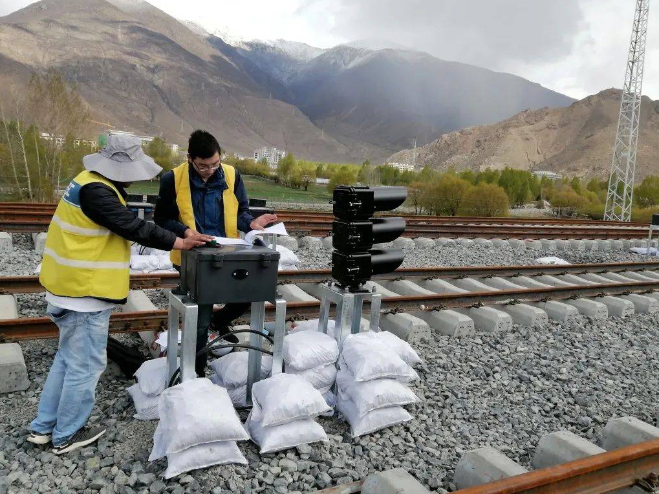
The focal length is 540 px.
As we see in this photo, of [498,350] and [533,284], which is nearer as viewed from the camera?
[498,350]

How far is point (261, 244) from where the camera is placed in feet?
14.6

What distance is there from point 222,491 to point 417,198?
106 feet

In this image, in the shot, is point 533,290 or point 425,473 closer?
point 425,473

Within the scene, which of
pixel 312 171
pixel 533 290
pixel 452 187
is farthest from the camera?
pixel 312 171

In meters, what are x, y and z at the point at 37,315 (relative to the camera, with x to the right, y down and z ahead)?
(-3.17, 0.75, 5.82)

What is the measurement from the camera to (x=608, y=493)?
329 cm

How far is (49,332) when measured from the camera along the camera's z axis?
193 inches

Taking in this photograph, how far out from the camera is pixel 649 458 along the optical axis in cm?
351

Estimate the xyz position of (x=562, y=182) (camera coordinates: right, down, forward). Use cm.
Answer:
(3129, -865, 7200)

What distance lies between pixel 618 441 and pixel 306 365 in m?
2.45

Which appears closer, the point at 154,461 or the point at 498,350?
the point at 154,461

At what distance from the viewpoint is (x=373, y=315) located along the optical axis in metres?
4.97

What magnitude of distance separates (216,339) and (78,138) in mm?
22862

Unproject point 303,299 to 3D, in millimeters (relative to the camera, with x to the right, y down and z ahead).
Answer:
(-341, 696, 7076)

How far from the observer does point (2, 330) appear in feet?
15.6

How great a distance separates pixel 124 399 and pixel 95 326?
0.97m

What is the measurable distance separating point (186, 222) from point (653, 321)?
704 cm

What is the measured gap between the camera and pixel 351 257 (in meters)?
4.72

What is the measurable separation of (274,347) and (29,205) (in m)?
12.2

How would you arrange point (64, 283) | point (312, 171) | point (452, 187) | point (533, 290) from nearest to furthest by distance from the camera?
point (64, 283), point (533, 290), point (452, 187), point (312, 171)

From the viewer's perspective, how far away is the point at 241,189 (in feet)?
15.0

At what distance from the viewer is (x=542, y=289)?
26.6 feet
